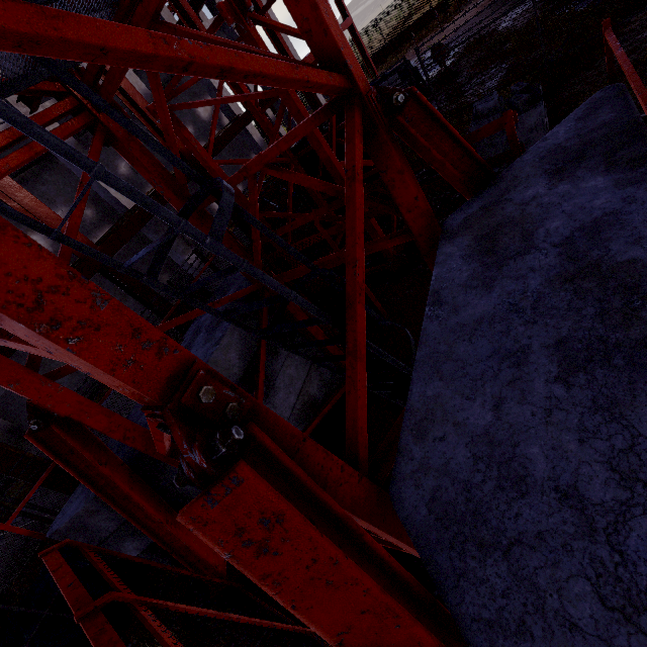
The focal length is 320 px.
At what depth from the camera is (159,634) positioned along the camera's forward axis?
2.01 metres

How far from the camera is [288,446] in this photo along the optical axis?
128cm

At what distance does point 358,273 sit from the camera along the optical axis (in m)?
1.92

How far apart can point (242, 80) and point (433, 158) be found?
1703 millimetres

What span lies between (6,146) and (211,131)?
4735mm

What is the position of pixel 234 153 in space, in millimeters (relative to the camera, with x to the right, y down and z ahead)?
(-5721, -10893, 20688)

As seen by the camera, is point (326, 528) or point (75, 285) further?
point (326, 528)

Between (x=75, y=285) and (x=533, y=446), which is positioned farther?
(x=533, y=446)

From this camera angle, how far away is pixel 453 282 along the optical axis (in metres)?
2.26

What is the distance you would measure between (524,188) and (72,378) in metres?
15.8

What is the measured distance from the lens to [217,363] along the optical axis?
13.0 ft

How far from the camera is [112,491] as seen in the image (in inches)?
124

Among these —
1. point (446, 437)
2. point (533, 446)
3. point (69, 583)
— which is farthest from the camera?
point (69, 583)

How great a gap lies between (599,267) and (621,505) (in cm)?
117

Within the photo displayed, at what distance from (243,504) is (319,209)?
4.23 metres

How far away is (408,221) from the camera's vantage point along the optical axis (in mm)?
2867

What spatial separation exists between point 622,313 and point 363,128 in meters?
1.98

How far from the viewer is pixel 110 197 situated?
36.9ft

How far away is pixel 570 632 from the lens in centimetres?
99

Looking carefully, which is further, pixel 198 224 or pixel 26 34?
pixel 198 224

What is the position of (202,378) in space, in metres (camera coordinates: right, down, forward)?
(-0.38, 0.17, 1.02)

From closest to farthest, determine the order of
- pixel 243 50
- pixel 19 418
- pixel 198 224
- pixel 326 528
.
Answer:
pixel 326 528, pixel 243 50, pixel 198 224, pixel 19 418

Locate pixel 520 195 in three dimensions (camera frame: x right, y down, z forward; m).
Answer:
(1.47, -0.96, 2.42)
